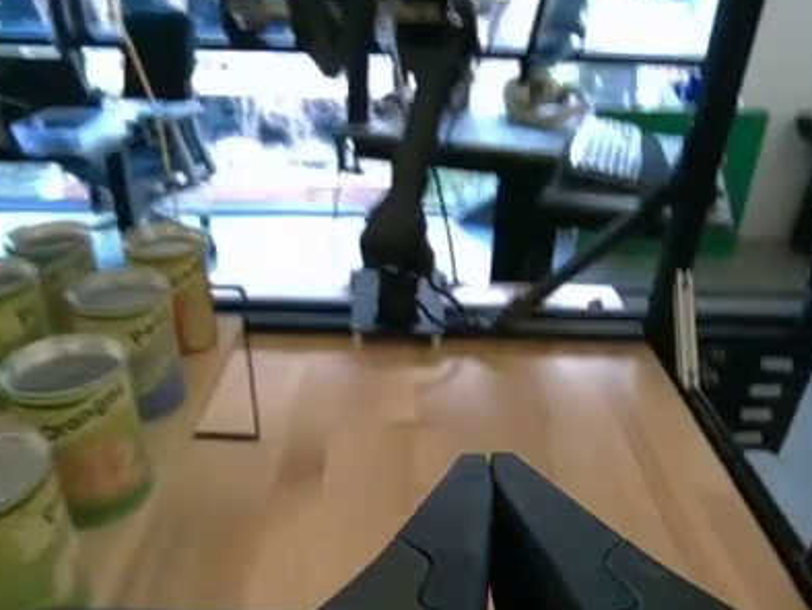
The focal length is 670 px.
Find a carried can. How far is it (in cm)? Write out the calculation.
Location: (118, 299)
Opposite edges: (113, 271), (150, 419)
Span in the image = √((150 - 113)² + (419 - 271)²) = 153 px
Real span ≈ 11.1 cm
Distance from the camera = focal length · real span / span in the image = 670 · 11.1 / 153 = 48.6 cm
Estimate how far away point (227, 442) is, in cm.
71.4
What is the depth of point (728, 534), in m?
0.629
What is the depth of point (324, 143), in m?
3.274
